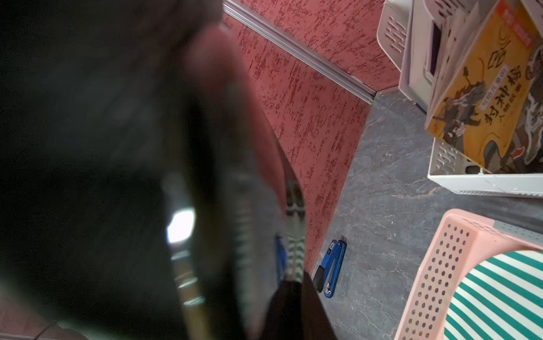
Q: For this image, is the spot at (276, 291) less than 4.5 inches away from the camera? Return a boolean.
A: true
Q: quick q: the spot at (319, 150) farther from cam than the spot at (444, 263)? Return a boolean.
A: true
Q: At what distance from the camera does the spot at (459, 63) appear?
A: about 9.9 inches
